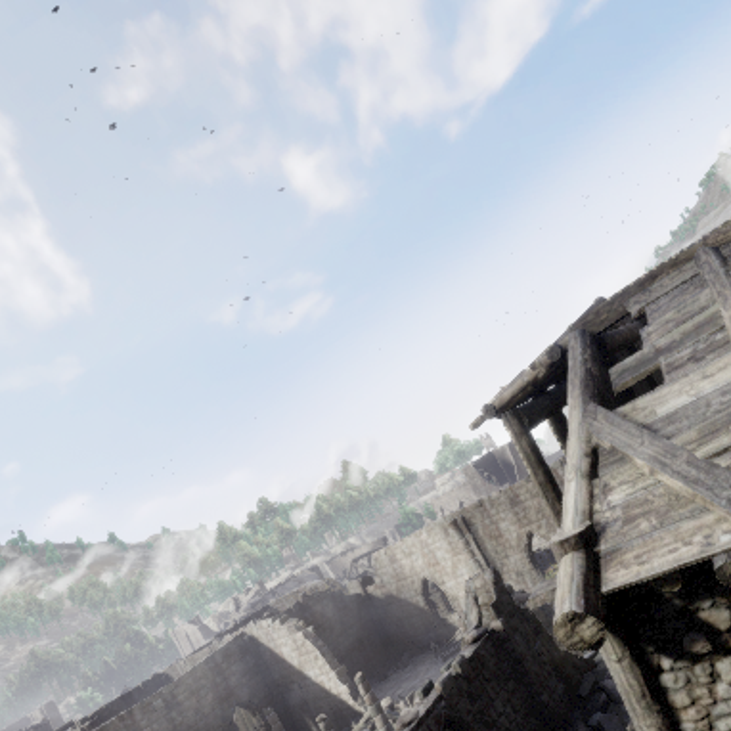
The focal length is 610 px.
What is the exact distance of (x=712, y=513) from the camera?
229 inches

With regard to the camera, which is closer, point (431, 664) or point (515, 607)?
point (515, 607)

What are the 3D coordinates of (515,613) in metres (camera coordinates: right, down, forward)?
(4.75, 7.87, 18.33)

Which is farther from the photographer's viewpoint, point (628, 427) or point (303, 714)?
point (303, 714)

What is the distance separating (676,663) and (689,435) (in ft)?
8.34

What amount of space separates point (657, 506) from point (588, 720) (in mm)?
14500

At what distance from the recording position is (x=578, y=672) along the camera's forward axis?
19223mm

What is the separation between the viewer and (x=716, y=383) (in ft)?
24.0

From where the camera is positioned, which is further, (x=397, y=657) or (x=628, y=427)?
(x=397, y=657)

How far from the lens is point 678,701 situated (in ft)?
20.3

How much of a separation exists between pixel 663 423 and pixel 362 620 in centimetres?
3651

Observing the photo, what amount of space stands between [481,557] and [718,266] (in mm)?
28947

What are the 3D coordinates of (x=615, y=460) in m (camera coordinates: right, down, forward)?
(3.23, 1.25, 7.62)

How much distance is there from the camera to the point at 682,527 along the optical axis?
5966 millimetres

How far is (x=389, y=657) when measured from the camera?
126ft

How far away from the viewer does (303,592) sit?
4403cm

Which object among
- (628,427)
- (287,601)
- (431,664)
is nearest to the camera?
(628,427)

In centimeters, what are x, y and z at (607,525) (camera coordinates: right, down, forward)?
(282, 188, 679)

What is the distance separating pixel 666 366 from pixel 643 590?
11.1 ft

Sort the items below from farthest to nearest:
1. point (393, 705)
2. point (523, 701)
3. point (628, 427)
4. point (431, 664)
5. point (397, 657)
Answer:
1. point (397, 657)
2. point (431, 664)
3. point (393, 705)
4. point (523, 701)
5. point (628, 427)

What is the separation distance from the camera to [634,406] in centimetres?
820

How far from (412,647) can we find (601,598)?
35311 millimetres

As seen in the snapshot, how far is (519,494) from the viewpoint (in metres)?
33.4
